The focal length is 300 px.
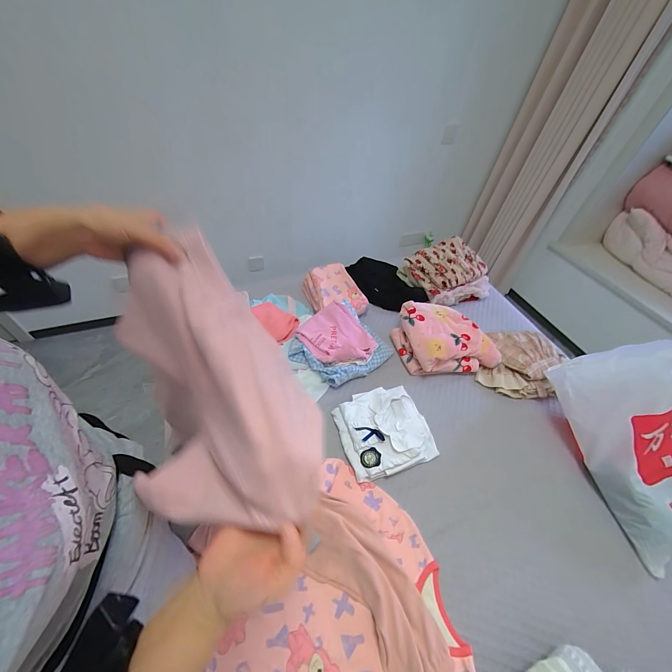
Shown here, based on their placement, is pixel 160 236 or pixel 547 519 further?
pixel 547 519

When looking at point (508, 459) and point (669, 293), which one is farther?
point (669, 293)

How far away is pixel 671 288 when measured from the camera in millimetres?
1555

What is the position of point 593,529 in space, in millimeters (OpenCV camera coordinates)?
(668, 502, 777)

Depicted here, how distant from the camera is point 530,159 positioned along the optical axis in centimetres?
184.2

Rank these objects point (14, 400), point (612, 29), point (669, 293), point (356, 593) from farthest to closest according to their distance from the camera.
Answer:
point (669, 293) > point (612, 29) > point (356, 593) > point (14, 400)

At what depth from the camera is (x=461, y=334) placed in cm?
102.9

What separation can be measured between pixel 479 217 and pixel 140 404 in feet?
8.06

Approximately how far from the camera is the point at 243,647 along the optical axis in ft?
1.91

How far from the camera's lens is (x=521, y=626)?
638 millimetres

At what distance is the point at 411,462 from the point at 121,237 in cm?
79.4

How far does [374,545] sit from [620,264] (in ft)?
6.87

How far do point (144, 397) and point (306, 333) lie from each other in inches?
39.88

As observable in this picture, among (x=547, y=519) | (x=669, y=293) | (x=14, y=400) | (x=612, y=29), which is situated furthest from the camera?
(x=669, y=293)

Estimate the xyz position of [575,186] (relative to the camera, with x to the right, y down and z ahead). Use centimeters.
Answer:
(133.2, -82.9, 166.4)

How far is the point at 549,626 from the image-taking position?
64.0cm

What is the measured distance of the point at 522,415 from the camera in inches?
38.55

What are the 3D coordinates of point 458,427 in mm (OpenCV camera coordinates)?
(389, 291, 953)

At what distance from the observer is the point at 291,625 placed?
1.990ft

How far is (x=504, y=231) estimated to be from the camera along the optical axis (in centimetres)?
206.1

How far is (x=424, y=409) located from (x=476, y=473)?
226mm

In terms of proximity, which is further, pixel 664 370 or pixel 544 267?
pixel 544 267

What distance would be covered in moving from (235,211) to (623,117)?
1974 mm
